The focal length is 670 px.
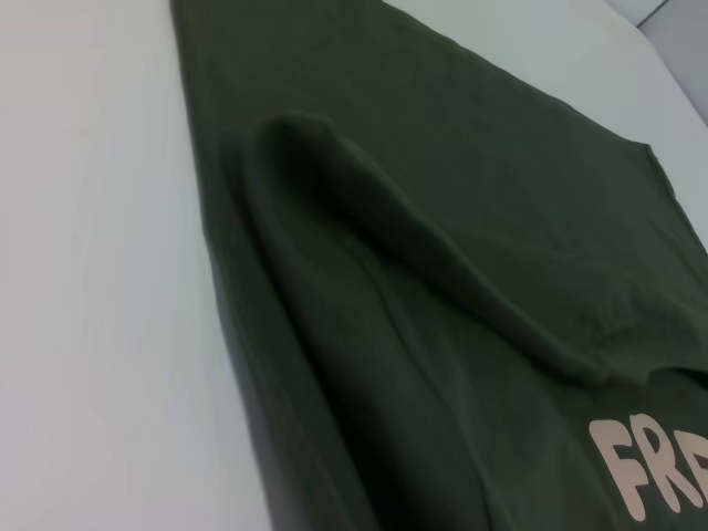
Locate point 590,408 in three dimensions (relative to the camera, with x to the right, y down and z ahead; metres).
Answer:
(0.114, 0.065, 0.317)

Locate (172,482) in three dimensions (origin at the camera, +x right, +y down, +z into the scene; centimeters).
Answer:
(-4.4, 5.4, 17.2)

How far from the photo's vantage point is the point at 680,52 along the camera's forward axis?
101.3cm

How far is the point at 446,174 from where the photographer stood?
1.216 feet

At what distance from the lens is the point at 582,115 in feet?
1.91

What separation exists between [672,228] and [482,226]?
0.28 m

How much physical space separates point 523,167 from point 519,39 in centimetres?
23.7

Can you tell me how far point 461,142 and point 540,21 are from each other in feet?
1.24

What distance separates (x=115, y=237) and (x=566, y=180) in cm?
35.4

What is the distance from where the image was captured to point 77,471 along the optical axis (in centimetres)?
16.0

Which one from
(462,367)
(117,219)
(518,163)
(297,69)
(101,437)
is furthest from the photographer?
(518,163)

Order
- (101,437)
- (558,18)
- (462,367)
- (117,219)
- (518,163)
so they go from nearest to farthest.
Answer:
(101,437)
(117,219)
(462,367)
(518,163)
(558,18)

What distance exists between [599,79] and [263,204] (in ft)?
1.94

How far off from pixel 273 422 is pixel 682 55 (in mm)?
1029

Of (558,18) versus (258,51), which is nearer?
(258,51)

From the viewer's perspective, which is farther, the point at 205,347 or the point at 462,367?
the point at 462,367

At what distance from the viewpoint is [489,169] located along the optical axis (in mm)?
408

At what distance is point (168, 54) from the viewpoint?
0.912 feet

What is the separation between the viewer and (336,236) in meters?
0.26

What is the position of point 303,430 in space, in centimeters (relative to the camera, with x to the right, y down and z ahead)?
(-1.3, 4.9, 20.4)

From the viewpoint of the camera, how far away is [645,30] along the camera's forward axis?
1.06 meters

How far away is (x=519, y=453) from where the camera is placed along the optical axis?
26.1 cm

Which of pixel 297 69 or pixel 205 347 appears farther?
pixel 297 69
